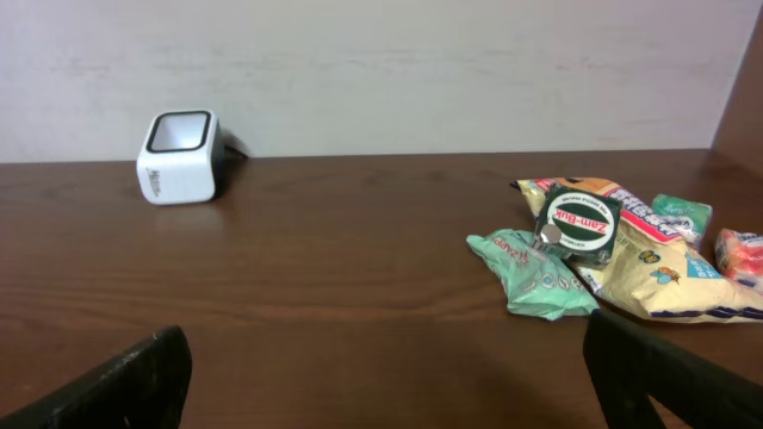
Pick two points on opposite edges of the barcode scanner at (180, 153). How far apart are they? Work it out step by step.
True size ≈ 12.2 cm
Edges: (180, 112), (180, 203)
Apparent size = 203 − 112 = 91 px
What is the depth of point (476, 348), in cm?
29.7
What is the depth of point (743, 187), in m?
0.511
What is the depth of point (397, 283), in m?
0.363
